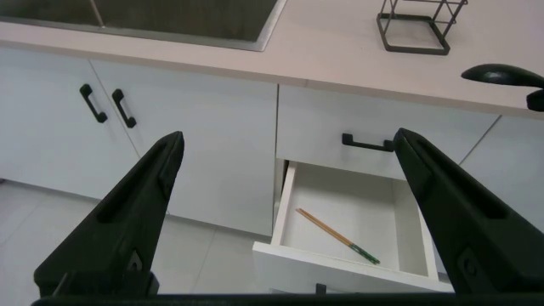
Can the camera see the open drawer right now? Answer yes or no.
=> yes
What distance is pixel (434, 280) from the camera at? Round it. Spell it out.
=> forty-nine centimetres
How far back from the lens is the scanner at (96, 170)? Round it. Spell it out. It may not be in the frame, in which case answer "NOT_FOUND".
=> NOT_FOUND
